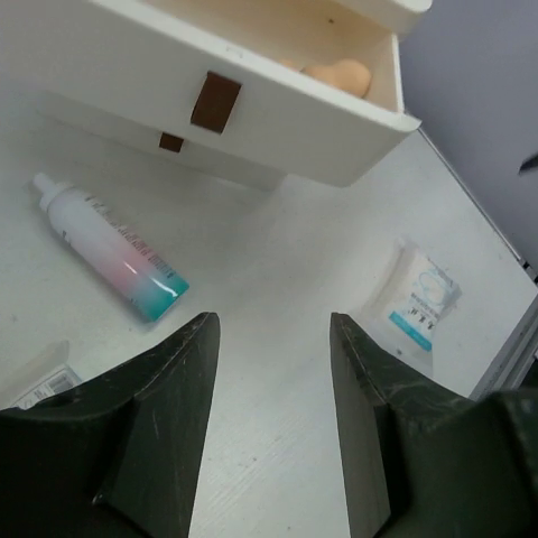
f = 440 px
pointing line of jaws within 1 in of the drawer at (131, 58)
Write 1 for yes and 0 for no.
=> 0
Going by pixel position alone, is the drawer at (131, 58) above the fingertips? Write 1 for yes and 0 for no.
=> 1
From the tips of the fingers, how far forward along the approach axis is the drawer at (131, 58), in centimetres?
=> 16.3 cm
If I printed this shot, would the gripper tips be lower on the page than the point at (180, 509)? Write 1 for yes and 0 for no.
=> 0
